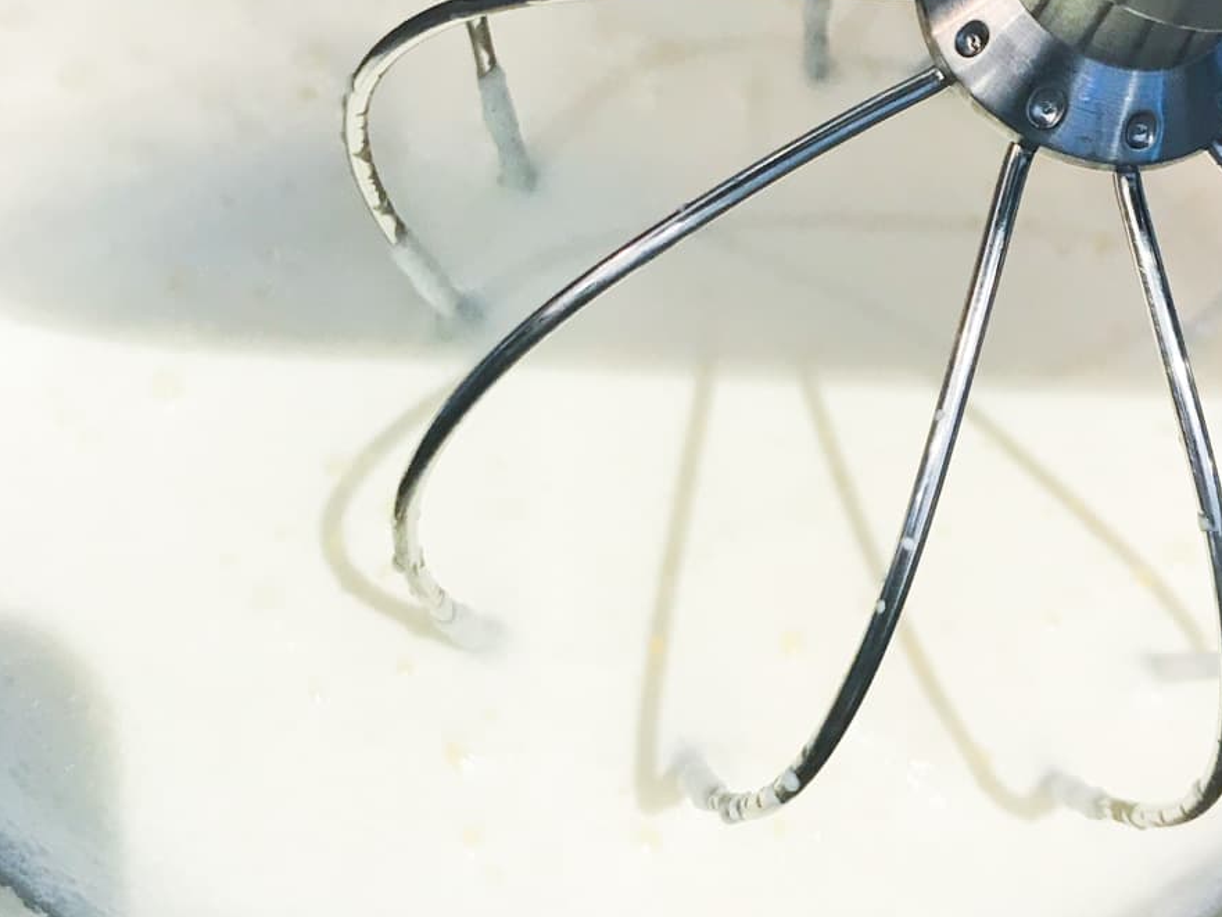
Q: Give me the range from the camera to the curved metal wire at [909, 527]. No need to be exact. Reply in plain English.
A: From where the picture was taken, the curved metal wire at [909, 527] is about 213mm away.
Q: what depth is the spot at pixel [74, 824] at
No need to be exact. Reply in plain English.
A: The spot at pixel [74, 824] lies at roughly 284mm from the camera.
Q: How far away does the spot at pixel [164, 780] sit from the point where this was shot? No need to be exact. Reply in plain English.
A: The estimated depth of the spot at pixel [164, 780] from the camera is 284mm.
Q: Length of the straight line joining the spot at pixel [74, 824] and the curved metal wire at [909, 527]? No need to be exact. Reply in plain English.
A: The estimated distance from the curved metal wire at [909, 527] to the spot at pixel [74, 824] is 140mm.
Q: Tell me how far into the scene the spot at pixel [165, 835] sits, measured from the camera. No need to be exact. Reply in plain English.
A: From where the picture was taken, the spot at pixel [165, 835] is about 283mm away.
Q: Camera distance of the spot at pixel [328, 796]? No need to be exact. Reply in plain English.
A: The z-distance from the camera to the spot at pixel [328, 796] is 284mm.
